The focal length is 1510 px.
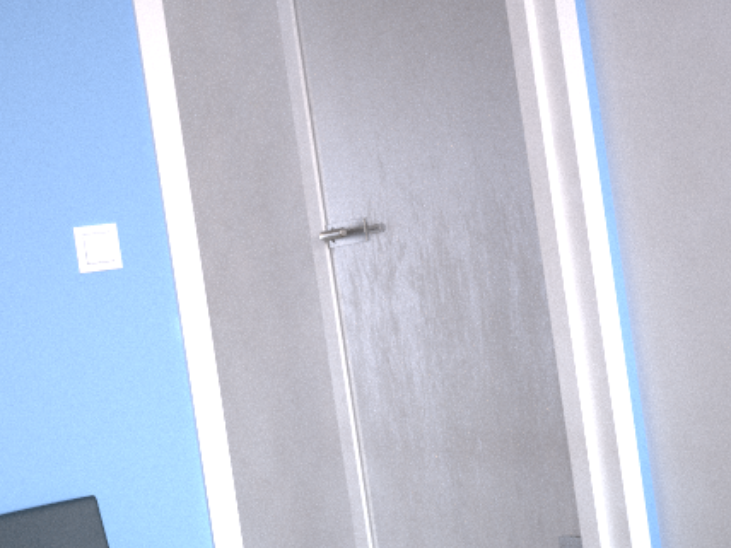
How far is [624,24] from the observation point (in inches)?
126

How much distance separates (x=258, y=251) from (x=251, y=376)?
416mm

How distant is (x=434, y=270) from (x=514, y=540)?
26.4 inches

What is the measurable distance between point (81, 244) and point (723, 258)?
1.28 m

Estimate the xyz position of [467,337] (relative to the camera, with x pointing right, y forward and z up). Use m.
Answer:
(0.24, 3.58, -0.15)

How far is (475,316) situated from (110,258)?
3.77ft

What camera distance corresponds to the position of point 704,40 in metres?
3.02

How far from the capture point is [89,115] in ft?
8.73

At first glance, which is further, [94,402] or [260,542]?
[260,542]

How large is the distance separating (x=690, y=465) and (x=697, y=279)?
0.40 m

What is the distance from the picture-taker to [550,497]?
134 inches

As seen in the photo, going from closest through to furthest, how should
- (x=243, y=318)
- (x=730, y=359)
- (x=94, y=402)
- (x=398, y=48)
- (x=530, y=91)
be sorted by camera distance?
(x=94, y=402) → (x=730, y=359) → (x=530, y=91) → (x=398, y=48) → (x=243, y=318)

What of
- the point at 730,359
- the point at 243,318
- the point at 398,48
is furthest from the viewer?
the point at 243,318

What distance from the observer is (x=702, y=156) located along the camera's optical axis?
120 inches

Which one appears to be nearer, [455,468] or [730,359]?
[730,359]

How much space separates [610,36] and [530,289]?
22.9 inches

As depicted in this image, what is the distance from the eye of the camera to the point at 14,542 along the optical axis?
247cm

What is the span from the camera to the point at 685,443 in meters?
3.19

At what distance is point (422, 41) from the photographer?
141 inches

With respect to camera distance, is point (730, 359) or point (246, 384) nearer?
point (730, 359)

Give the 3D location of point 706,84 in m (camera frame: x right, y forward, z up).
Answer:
(0.68, 3.03, 0.38)

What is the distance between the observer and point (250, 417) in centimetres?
483

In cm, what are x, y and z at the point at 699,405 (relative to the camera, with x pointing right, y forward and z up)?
(70, 315, -28)
